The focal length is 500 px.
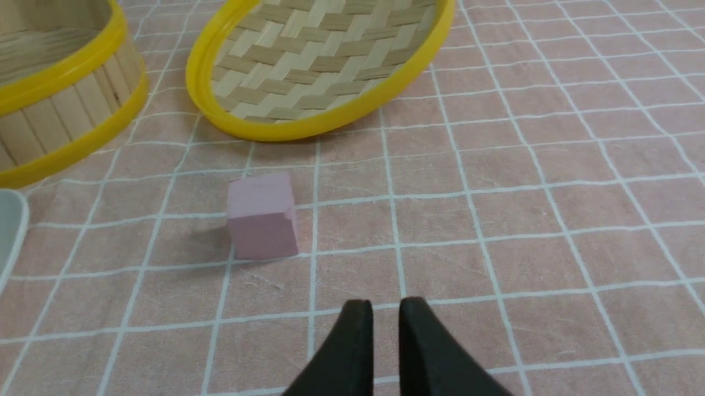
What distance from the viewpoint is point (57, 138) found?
34.9 cm

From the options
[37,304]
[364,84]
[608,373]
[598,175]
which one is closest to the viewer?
[608,373]

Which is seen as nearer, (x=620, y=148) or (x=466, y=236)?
(x=466, y=236)

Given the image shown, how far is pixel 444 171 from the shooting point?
1.075 ft

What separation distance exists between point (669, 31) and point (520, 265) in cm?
33.2

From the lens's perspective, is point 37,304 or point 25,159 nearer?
point 37,304

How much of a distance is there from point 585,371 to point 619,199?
0.123 metres

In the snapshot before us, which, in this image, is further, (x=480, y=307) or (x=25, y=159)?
(x=25, y=159)

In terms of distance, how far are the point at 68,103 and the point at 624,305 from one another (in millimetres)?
366

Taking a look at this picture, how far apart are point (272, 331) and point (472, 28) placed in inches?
14.44

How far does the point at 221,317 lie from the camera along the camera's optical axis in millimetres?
257

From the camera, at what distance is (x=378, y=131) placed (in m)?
0.368

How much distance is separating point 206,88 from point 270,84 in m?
0.053

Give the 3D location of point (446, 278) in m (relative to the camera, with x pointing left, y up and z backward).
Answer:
(-0.044, -0.038, -0.265)

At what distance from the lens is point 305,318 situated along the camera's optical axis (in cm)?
25.3

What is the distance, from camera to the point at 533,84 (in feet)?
1.318

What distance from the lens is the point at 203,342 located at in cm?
24.6

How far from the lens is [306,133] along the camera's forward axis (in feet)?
1.128

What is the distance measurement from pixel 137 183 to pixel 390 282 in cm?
19.1

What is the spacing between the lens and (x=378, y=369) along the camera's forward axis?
23.0 cm

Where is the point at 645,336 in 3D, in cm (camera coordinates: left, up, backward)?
(-13.1, -6.0, -23.3)

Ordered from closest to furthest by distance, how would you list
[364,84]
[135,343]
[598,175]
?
[135,343]
[598,175]
[364,84]

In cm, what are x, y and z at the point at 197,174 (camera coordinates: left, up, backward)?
(11.3, 2.2, -34.2)
